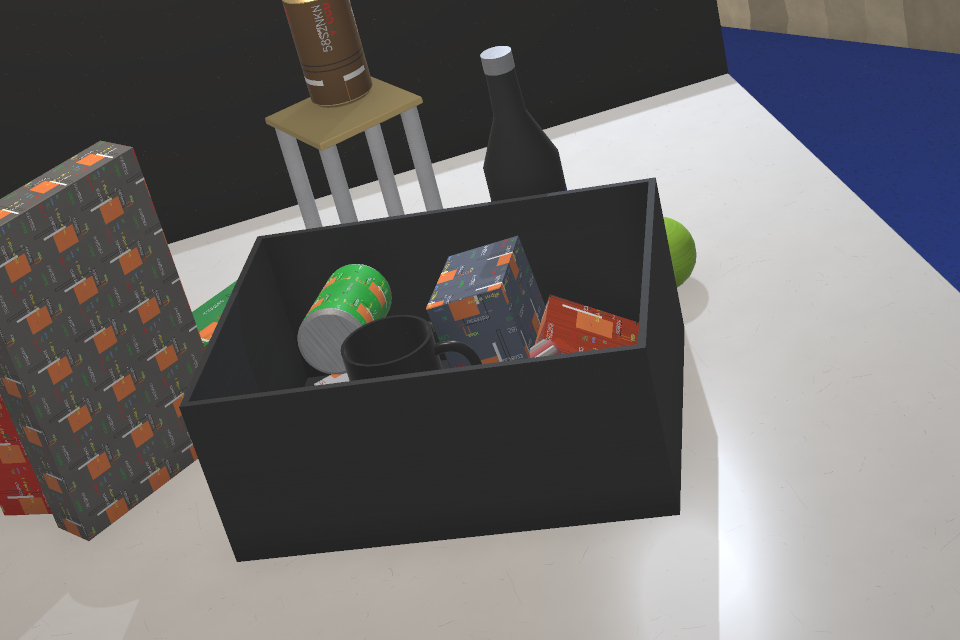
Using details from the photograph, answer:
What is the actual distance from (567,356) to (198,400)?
33.1 centimetres

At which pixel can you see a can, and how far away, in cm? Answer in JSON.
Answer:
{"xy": [342, 314], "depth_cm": 156.7}

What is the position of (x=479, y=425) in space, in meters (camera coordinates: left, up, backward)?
(0.000, -0.088, -1.441)

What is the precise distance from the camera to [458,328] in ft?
5.02

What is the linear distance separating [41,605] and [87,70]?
29.98 inches

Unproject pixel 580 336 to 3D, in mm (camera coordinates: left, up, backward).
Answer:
(-94, -15, -1620)

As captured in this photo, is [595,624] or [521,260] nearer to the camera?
[595,624]

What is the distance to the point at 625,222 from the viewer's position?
5.436 ft

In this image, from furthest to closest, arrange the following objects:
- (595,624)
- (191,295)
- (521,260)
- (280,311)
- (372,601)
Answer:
(191,295) > (280,311) > (521,260) > (372,601) > (595,624)

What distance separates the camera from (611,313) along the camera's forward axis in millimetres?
1712

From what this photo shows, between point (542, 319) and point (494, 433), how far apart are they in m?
0.24

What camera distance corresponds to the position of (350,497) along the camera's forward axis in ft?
4.91

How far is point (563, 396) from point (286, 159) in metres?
0.54

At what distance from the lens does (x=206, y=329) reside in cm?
178.6

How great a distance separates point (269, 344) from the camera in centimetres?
169.2

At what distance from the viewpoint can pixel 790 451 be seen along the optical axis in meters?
1.51

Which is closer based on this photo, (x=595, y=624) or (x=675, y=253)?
(x=595, y=624)

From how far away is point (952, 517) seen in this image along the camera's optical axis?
4.544ft
